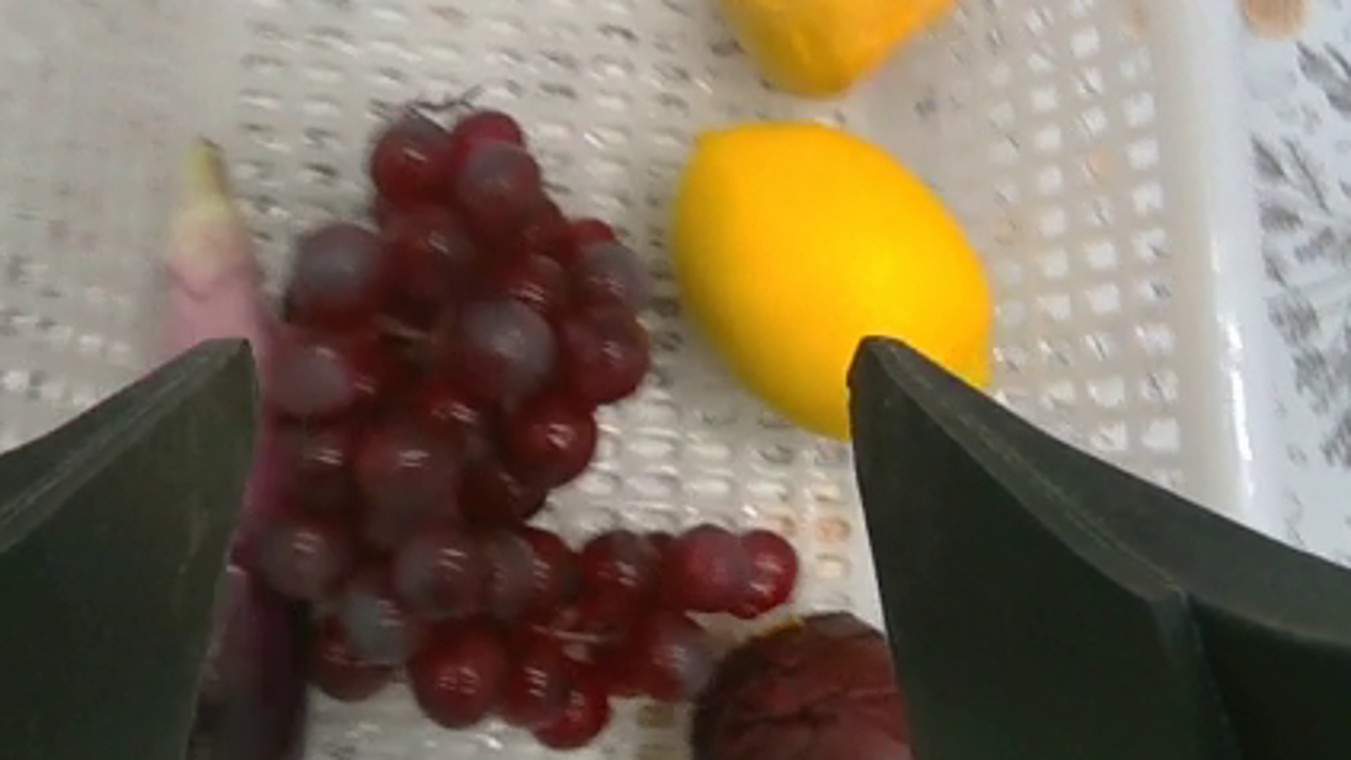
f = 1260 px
How far is the red fruit near [464, 659] to the yellow lemon near [819, 250], in centimetres? Round it.
12

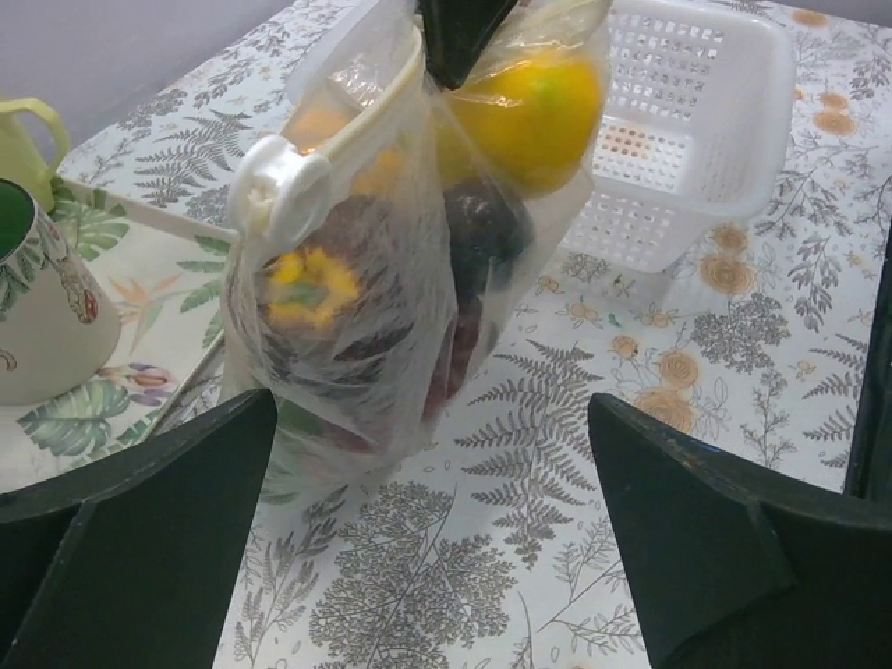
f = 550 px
How far is the white perforated basket near [694, 131] to the yellow lemon near [531, 114], in centimetres? Round it.
41

